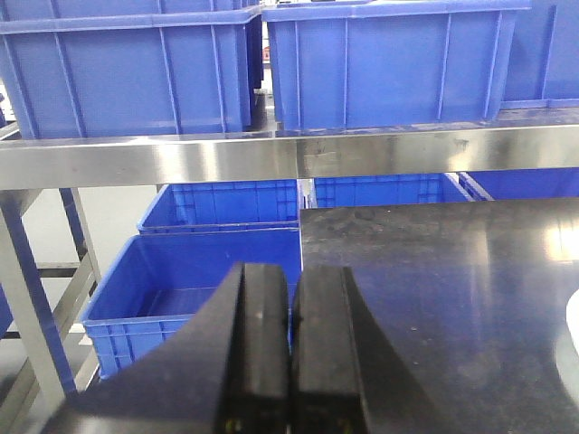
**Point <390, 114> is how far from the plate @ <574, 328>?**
Around 15.2 inches.

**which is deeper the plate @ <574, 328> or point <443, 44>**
Point <443, 44>.

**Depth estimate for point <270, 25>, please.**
Around 23.2 inches.

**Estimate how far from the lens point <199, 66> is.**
Around 23.5 inches.

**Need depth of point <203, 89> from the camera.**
Around 24.1 inches.

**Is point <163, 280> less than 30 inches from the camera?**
No.

